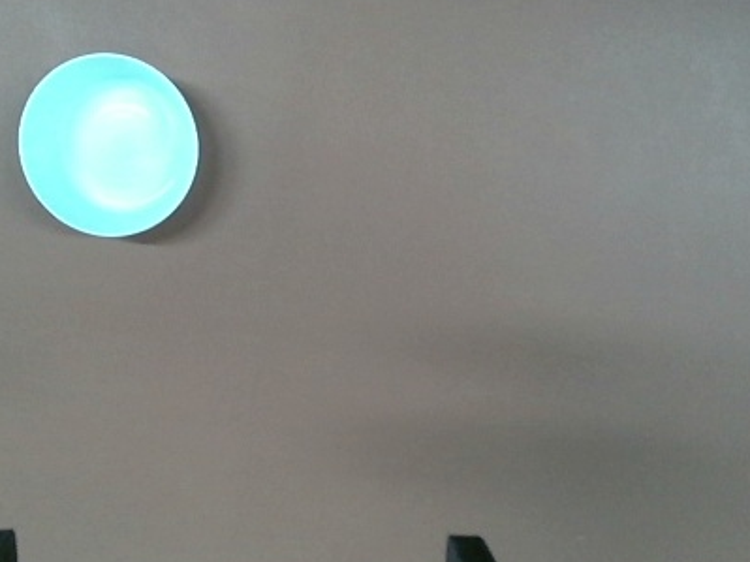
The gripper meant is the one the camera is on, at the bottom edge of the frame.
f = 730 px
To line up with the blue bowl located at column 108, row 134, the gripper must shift left.
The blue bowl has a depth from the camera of 514 millimeters.
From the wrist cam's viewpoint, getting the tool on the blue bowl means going up.
